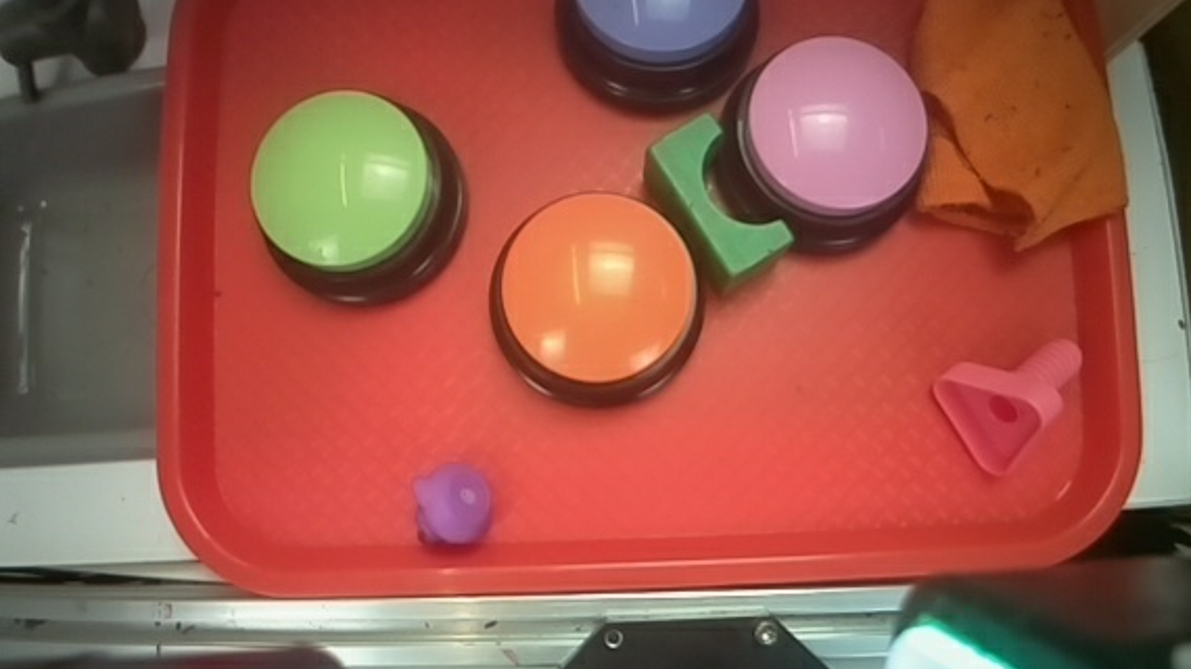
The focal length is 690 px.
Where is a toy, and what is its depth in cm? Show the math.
Position in the image: (452, 502)
Edge pixels: (453, 463), (453, 546)
Apparent size = 546 - 463 = 83 px
Physical size: about 3.3 cm
Depth = focal length * physical size / apparent size = 690 * 3.3 / 83 = 27.4 cm
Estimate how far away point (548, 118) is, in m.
0.30
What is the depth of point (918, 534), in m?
0.29
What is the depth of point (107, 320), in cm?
28.6
